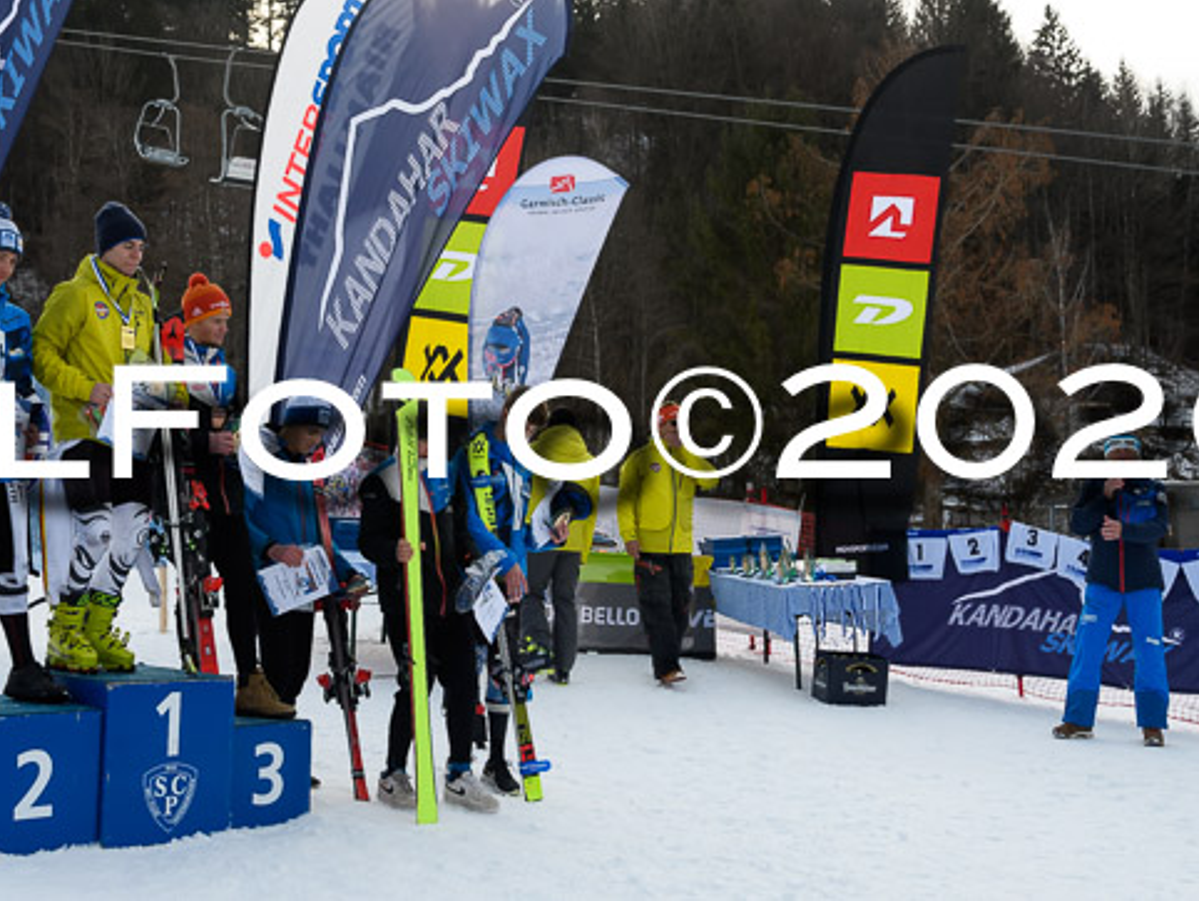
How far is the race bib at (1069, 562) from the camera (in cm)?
1007.0
